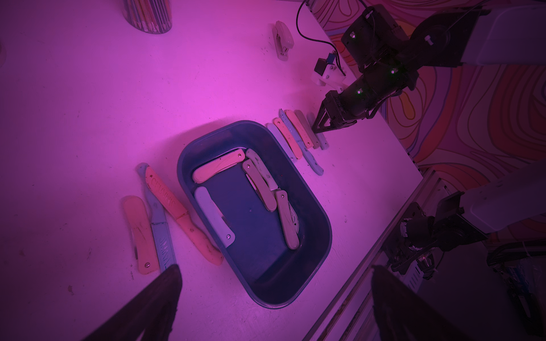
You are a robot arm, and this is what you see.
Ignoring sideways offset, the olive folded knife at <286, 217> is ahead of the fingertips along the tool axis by twenty centimetres.
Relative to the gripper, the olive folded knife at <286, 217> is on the right.
